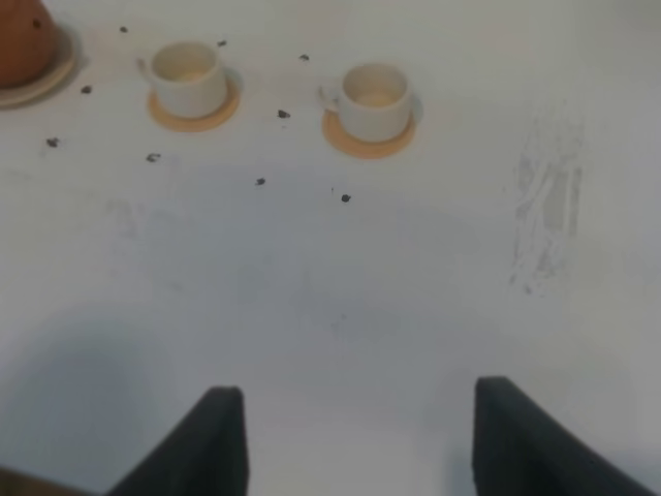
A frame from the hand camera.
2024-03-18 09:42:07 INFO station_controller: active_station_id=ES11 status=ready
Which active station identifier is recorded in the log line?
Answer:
The active station identifier recorded in the log line is ES11.
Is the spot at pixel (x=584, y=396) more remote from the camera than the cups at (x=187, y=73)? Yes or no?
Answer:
no
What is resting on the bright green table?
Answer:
The table is white, not green; cups on coasters rest on it.
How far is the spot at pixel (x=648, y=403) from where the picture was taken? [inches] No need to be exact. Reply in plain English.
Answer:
Looks like 14 inches.
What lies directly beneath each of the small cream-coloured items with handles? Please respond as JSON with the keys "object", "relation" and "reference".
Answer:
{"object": "round tan coaster", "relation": "under", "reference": "cream-coloured cup"}
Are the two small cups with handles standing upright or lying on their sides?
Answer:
Standing upright.
